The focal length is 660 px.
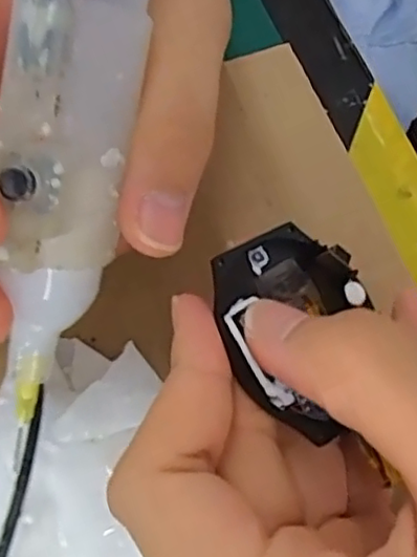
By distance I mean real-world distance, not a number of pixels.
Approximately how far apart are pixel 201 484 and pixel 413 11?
0.394m

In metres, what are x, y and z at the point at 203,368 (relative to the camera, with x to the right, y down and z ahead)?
(-0.001, 0.017, 0.129)

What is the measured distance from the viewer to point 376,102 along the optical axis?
0.220 metres

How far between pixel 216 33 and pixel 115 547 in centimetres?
11.8

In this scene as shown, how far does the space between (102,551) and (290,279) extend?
74 millimetres

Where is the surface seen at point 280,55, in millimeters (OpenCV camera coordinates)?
(25, -79, 225)

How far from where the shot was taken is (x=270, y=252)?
0.508 feet

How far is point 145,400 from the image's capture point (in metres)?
0.172

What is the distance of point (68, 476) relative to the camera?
165mm

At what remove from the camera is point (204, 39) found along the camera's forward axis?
0.472 ft

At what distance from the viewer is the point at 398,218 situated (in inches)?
8.23

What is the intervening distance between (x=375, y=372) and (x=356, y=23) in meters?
0.344

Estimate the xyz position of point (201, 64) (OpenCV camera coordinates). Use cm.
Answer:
(-0.2, -4.8, 14.3)

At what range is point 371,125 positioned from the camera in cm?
21.9

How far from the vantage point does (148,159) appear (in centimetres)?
13.7

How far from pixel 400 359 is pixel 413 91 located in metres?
0.338

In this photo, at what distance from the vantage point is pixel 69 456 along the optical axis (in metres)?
0.167
